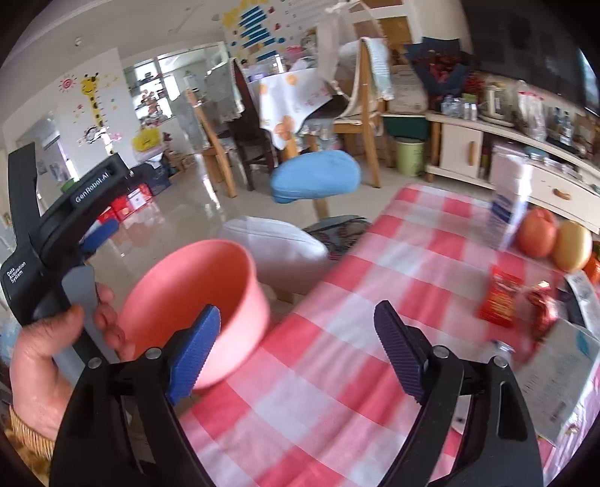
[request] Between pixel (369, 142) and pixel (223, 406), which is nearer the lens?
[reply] It looks like pixel (223, 406) is nearer.
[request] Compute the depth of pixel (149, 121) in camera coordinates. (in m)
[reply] It's 2.432 m away.
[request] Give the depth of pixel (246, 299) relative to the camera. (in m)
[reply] That's 0.216 m.
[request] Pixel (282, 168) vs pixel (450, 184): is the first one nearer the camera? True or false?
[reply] true
